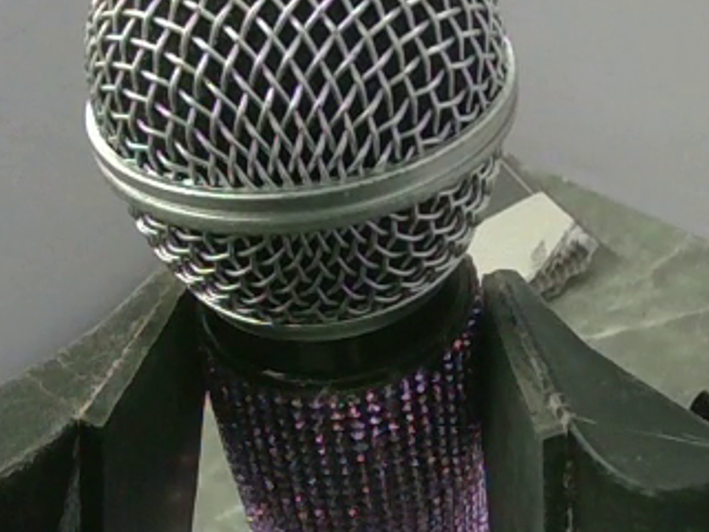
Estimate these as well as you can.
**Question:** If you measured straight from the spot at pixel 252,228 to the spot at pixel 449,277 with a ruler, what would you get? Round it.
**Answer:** about 0.03 meters

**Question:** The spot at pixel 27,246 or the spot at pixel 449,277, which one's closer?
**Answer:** the spot at pixel 449,277

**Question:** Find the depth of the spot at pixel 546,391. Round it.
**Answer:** about 0.10 meters

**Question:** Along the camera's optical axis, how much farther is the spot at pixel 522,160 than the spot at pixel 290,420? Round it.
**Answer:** about 0.73 meters

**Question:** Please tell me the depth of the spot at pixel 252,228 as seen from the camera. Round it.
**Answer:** about 0.10 meters

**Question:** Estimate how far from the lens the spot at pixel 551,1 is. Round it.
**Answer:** about 0.71 meters

